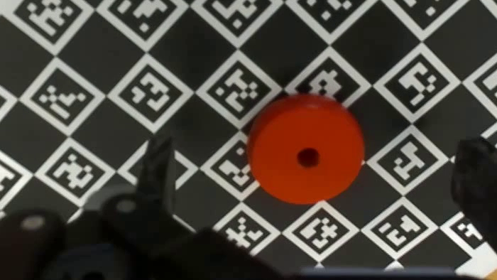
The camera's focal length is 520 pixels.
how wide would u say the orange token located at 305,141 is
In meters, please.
0.04 m
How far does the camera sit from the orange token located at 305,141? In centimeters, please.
16 cm
